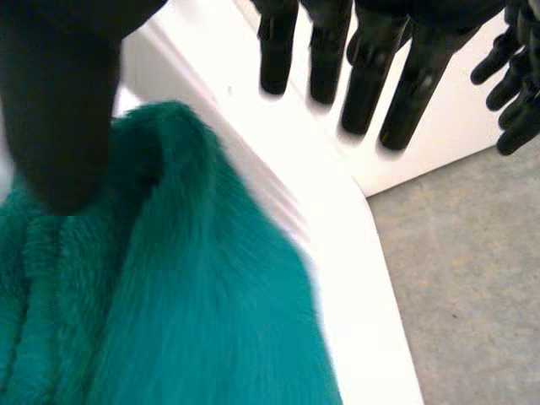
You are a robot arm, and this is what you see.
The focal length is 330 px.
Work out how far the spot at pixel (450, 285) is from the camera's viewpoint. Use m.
0.671 metres.
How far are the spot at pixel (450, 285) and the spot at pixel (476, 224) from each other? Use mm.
151 millimetres.
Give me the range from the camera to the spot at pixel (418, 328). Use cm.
66.0 centimetres.
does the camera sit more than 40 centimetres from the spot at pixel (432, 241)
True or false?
True.
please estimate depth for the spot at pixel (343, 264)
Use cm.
50.5 centimetres.
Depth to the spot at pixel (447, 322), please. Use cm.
63.6 centimetres.
